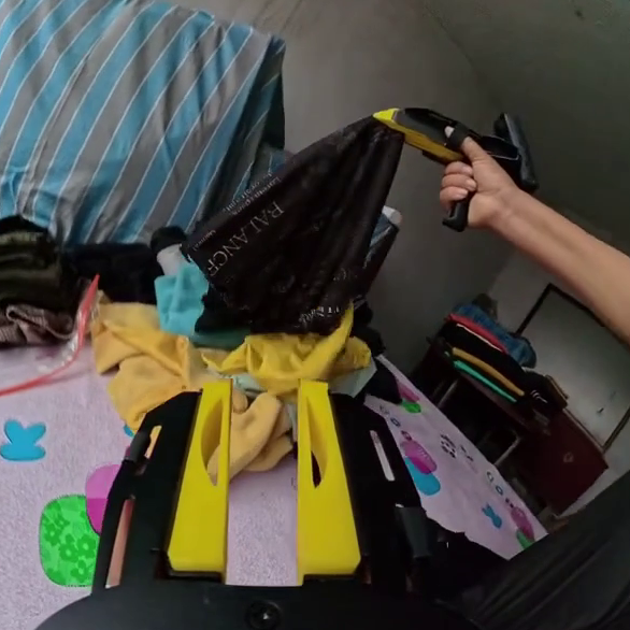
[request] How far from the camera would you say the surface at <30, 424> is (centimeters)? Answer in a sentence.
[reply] It's roughly 30.1 cm from the lens.
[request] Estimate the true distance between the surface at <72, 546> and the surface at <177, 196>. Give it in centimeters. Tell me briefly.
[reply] Around 95.4 cm, point to point.
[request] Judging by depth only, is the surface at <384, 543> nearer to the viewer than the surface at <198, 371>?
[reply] yes
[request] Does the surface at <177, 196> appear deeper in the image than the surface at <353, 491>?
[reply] yes
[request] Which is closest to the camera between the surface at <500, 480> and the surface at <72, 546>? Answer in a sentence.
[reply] The surface at <72, 546> is in front.
